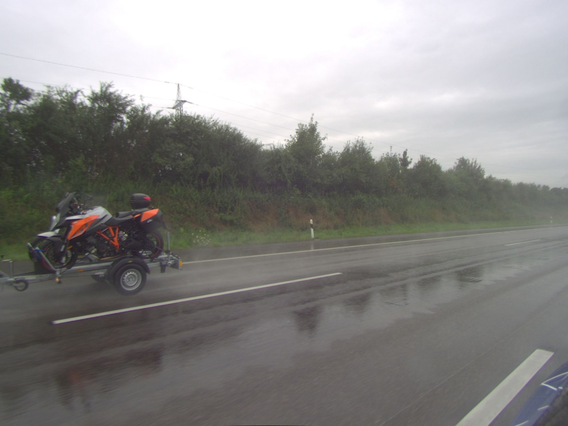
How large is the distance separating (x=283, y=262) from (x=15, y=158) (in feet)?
45.5

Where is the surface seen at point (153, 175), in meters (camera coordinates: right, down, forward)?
(-7.31, -2.01, 19.39)

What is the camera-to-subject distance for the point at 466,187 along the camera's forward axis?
4709 centimetres

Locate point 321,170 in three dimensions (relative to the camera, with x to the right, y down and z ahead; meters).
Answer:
(3.07, -3.33, 29.02)

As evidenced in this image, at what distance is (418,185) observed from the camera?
41600 mm

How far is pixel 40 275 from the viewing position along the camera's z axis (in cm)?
589

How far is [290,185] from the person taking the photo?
27.0 metres

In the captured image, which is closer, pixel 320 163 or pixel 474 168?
pixel 320 163

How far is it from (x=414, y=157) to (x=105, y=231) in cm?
3926

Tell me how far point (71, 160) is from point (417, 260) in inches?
635

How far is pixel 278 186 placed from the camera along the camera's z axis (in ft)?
89.9

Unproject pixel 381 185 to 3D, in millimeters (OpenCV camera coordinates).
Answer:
(9261, -2519, 34034)

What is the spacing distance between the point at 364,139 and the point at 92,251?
30496mm

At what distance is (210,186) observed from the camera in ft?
72.4

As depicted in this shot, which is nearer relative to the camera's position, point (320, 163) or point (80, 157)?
point (80, 157)

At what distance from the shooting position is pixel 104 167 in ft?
60.7

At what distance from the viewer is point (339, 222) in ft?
84.2

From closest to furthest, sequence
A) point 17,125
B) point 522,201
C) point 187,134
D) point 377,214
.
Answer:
point 17,125 → point 187,134 → point 377,214 → point 522,201

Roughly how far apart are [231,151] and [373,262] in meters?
15.6

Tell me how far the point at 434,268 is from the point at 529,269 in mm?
2374

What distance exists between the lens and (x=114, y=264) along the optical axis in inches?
240

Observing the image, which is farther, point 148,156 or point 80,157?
point 148,156

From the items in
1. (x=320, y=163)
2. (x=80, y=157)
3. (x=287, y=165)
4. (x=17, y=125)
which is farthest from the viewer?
(x=320, y=163)
